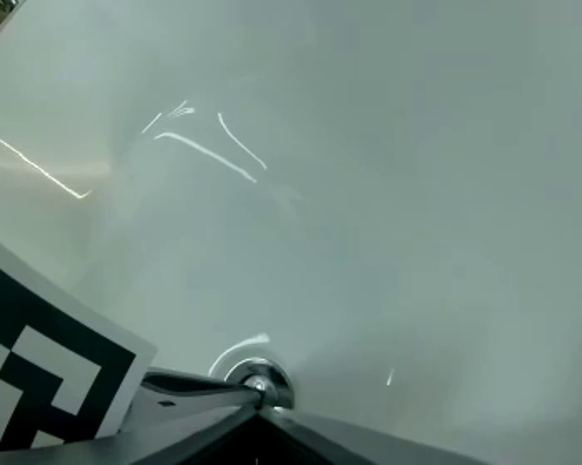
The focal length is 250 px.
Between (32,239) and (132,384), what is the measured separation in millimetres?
590

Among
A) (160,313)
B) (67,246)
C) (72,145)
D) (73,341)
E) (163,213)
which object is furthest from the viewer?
(72,145)

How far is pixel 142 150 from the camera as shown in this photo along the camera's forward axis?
19.80 inches

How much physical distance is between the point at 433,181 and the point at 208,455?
19.1 cm

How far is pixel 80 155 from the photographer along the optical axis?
1.766 feet

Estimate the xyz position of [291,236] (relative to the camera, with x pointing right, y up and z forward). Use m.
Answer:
(0.001, -0.003, 0.211)

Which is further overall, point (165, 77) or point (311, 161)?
point (165, 77)

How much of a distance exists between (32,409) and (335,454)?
90 mm

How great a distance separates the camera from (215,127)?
0.34 meters

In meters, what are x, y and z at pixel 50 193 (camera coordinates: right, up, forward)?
(-0.587, 0.131, 0.473)

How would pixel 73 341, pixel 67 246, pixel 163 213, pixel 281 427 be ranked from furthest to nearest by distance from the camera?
pixel 67 246 > pixel 163 213 > pixel 281 427 > pixel 73 341

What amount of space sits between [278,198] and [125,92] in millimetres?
582

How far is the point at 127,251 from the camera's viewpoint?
0.34m

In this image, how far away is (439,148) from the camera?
161 mm

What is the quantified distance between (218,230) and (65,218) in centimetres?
48.7

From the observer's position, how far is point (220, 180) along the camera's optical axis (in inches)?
11.60

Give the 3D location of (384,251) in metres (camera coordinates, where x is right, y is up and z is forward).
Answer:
(0.063, -0.011, 0.167)

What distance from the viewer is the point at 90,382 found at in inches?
1.96

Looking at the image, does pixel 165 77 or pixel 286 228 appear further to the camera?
pixel 165 77

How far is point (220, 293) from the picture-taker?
22.7cm

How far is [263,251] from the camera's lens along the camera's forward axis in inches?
8.72

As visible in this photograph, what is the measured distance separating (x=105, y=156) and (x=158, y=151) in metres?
0.26

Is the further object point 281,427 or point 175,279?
point 175,279
